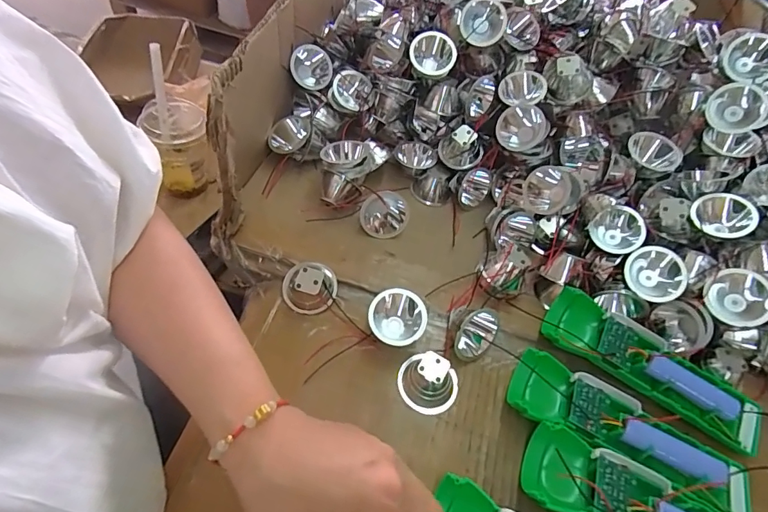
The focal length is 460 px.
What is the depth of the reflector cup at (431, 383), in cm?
33.0
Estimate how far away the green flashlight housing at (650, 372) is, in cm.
36.1
